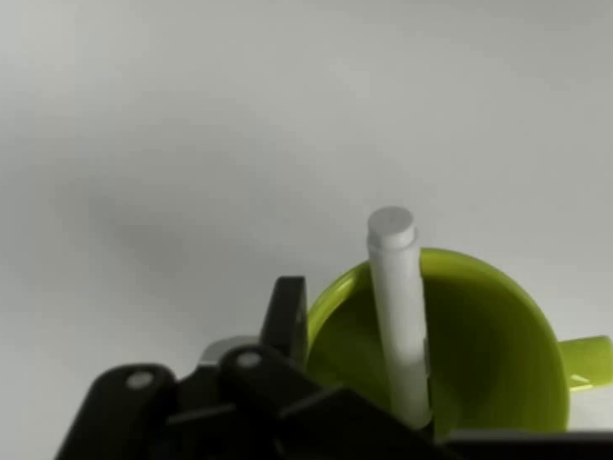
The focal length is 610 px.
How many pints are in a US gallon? 8 pints
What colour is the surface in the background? The surface is a plain light grey.
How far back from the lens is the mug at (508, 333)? Roughly 20.2 centimeters.
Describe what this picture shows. A black gripper is beside a green mug with a white marker standing in it, on a plain pale surface.
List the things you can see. Green mug, white marker, black gripper
